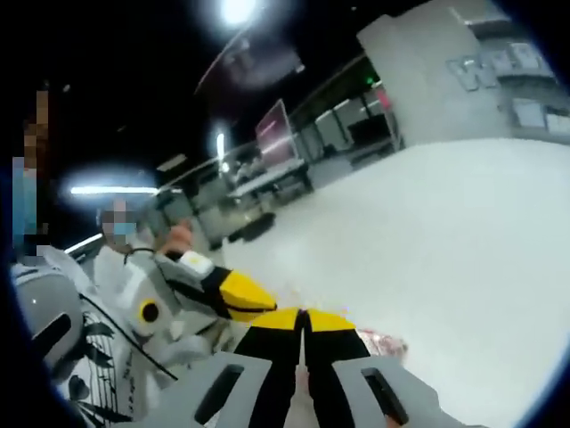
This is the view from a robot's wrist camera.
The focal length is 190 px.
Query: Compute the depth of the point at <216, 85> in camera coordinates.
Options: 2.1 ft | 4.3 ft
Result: 2.1 ft
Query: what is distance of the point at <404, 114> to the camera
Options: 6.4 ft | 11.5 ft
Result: 6.4 ft
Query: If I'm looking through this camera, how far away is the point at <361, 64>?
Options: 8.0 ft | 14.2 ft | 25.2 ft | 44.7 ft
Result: 8.0 ft
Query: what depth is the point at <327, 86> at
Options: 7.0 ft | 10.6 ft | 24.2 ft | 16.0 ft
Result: 10.6 ft
